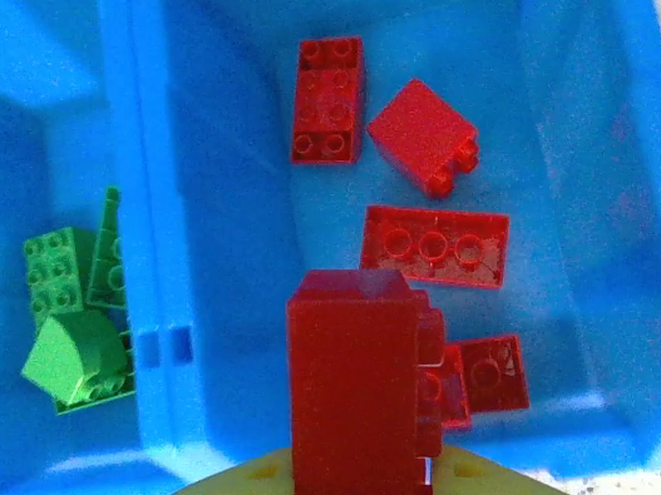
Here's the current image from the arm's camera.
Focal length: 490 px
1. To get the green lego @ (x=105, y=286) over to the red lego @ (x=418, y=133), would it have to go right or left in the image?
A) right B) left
A
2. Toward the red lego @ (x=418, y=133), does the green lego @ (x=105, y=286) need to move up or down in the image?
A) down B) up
B
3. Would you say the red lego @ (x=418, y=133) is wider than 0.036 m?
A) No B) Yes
B
